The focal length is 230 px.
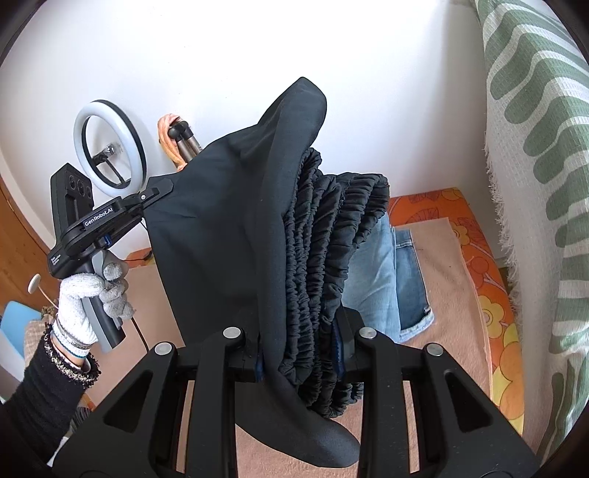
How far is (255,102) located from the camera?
1.103ft

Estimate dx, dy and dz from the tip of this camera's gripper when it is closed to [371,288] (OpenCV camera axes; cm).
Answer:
(9.1, 3.2, 13.1)

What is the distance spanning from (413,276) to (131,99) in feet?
2.054

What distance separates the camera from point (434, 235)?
33.3cm

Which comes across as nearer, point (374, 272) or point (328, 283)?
point (328, 283)

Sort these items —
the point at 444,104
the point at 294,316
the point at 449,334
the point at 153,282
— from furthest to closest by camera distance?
the point at 153,282 → the point at 444,104 → the point at 449,334 → the point at 294,316

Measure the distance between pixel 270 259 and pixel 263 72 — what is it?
344mm

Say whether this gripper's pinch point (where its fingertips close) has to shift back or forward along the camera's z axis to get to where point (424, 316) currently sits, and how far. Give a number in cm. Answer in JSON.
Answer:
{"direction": "forward", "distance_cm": 8.4}

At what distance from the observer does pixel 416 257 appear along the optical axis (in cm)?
30.2

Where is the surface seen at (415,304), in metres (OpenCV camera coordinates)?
(0.147, 0.089, 0.242)

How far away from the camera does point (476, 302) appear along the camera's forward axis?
0.229m

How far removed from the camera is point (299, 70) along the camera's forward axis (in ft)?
0.947

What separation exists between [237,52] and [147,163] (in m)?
0.343

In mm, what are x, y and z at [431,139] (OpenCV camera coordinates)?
(248, -171, 335)

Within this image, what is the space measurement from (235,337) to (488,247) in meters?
0.395

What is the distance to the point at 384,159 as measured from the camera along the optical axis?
1.263ft

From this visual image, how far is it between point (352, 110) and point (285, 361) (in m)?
0.368

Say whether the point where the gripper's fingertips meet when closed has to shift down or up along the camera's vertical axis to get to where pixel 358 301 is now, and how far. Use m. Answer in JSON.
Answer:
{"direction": "down", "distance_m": 0.049}

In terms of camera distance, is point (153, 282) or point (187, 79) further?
point (153, 282)

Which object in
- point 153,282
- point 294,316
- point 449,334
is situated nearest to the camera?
point 294,316

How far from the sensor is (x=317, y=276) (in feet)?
0.316

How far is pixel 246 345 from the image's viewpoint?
76 millimetres

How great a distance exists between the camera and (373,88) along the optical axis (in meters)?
0.293

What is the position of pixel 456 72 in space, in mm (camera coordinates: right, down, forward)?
(265, -265, 230)

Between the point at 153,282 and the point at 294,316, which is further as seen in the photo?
the point at 153,282

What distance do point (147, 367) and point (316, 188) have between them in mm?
99

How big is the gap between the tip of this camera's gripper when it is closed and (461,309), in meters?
0.258
